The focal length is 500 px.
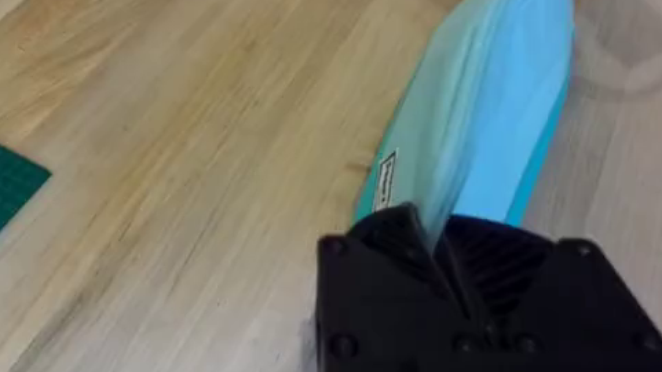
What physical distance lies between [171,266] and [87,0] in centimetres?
22.2

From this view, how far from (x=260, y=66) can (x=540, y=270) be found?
0.25 meters

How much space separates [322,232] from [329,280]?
151mm

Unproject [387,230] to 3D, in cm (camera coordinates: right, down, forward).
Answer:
(1.6, 1.3, 14.7)

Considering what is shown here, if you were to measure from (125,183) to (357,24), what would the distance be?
189 millimetres

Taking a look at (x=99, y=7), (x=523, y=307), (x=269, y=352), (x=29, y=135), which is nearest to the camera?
(x=523, y=307)

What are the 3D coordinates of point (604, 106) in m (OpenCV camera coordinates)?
(0.172, -0.050, 0.321)

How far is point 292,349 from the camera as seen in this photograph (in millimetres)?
246

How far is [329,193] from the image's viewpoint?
0.29 metres

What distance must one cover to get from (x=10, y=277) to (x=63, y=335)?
4.6 cm

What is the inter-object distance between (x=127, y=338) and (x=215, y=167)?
0.10 m

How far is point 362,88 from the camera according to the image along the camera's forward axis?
1.064ft

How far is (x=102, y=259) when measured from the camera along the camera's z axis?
265mm

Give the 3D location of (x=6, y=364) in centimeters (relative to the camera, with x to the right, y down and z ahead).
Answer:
(-15.7, 8.6, 23.9)

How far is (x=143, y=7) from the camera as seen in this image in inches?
14.01

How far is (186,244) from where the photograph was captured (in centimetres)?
27.0

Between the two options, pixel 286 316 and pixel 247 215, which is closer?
pixel 286 316

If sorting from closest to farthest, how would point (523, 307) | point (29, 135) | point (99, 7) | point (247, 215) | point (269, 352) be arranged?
point (523, 307), point (269, 352), point (247, 215), point (29, 135), point (99, 7)

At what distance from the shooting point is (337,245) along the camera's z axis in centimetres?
13.7

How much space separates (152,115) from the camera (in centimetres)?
31.0

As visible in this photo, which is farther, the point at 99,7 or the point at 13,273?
the point at 99,7

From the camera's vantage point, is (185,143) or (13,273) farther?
(185,143)

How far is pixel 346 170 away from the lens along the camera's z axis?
295mm
